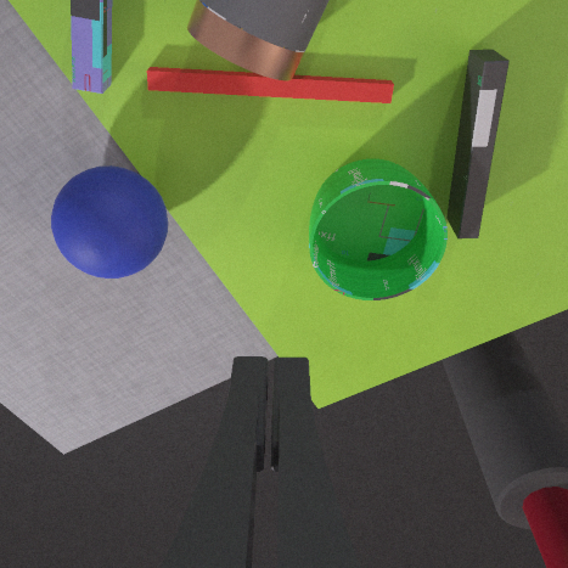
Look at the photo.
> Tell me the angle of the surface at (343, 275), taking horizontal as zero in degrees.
86
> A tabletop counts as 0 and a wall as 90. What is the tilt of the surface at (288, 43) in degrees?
39
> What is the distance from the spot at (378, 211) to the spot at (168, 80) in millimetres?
151
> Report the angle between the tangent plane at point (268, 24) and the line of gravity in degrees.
79
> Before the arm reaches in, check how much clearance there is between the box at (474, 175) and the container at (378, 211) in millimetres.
12
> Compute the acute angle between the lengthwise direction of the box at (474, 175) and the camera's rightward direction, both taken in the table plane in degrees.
88
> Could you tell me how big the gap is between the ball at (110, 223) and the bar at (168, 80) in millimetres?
46
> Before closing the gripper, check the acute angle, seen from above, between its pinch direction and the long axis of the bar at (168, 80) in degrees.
3
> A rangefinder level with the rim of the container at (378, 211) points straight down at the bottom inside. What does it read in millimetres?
39
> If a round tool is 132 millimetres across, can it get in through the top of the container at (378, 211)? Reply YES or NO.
NO
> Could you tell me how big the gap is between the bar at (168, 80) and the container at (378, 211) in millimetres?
35
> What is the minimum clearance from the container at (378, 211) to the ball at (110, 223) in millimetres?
85
